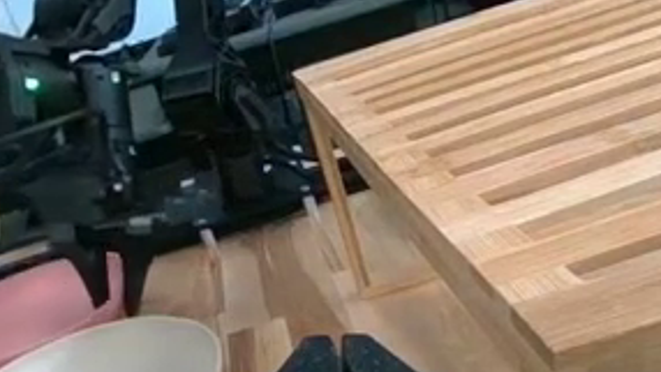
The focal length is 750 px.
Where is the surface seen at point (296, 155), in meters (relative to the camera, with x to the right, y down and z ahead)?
(-0.038, -0.031, 0.806)

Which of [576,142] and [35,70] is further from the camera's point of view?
[35,70]

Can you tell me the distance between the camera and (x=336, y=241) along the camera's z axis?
666mm

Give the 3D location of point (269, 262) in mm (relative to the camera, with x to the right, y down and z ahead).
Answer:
(-56, 69, 661)

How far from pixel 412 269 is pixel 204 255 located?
0.240 metres

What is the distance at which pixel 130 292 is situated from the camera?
0.617 meters

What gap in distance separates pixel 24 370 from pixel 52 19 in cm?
27.2

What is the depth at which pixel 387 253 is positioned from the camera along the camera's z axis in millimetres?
611

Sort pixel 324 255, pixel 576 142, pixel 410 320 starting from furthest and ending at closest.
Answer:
1. pixel 324 255
2. pixel 410 320
3. pixel 576 142

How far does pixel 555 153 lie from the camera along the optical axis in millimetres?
232

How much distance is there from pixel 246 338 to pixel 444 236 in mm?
369

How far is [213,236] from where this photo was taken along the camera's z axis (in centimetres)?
74.4

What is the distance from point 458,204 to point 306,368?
0.132m

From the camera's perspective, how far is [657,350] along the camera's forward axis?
5.45 inches

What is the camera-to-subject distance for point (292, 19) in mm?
1126

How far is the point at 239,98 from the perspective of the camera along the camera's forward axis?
0.740m

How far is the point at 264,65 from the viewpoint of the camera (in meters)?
1.094

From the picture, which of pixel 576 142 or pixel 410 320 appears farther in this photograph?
pixel 410 320

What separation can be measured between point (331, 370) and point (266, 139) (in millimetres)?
694

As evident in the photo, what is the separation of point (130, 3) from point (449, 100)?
0.383 meters

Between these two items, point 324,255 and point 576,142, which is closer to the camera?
point 576,142

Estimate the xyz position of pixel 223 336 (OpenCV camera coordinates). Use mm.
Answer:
(-81, 113, 549)

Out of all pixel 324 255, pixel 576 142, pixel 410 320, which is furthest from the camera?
pixel 324 255
